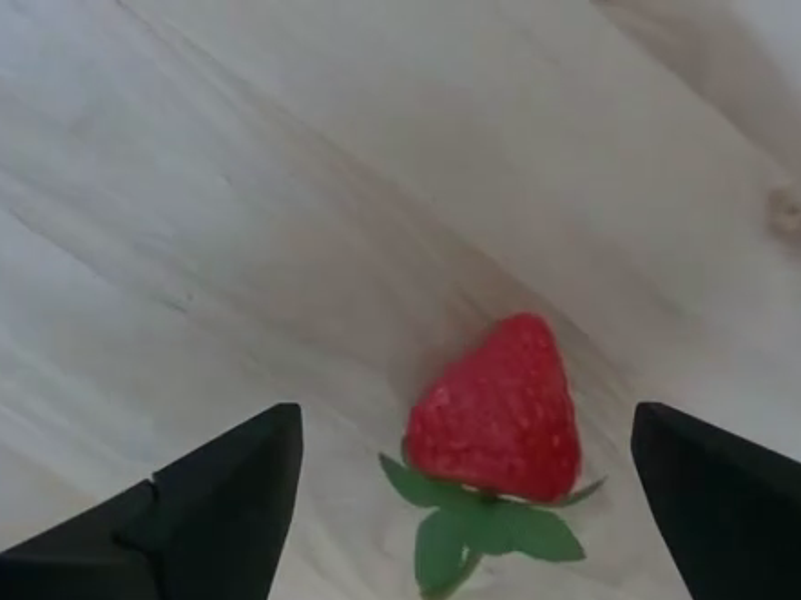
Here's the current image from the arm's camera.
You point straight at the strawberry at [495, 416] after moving 0.3 cm right and 0.8 cm up.
